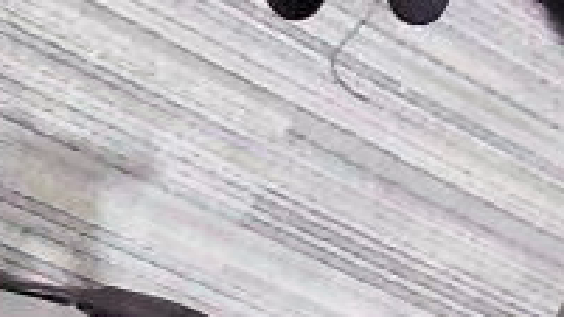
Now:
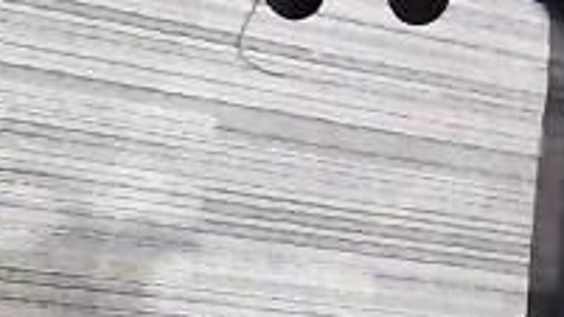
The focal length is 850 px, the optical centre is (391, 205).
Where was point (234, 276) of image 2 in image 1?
[263, 279]
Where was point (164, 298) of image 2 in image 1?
[191, 281]
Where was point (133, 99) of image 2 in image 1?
[219, 81]
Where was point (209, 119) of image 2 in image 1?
[284, 121]
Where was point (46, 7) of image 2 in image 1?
out of view
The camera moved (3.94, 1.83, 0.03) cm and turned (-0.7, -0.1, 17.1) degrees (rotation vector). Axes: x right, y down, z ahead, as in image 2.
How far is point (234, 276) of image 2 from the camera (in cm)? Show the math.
Match in image 1: (263, 279)
Lens distortion: small
Corrected for the turn = (263, 279) rotated by (0.7, 0.1, -17.1) degrees = (290, 303)
Shift in x = 290 − 234 = 56 px
Pixels from centre = 290 − 391 = -101 px
Depth = (focal length × move right − pixels from centre × move ahead) ÷ shift = (850 × 3.94 − (-101) × 0.03) ÷ 56 = (3349 − (-3.03)) ÷ 56 = 3352.03 ÷ 56 = 59.9 cm
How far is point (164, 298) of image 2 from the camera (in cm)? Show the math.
Match in image 1: (191, 281)
Lens distortion: small
Corrected for the turn = (191, 281) rotated by (0.7, 0.1, -17.1) degrees = (222, 326)
Shift in x = 222 − 164 = 58 px
Pixels from centre = 222 − 391 = -169 px
Depth = (focal length × move right − pixels from centre × move ahead) ÷ shift = (850 × 3.94 − (-169) × 0.03) ÷ 58 = (3349 − (-5.07)) ÷ 58 = 3354.07 ÷ 58 = 57.8 cm
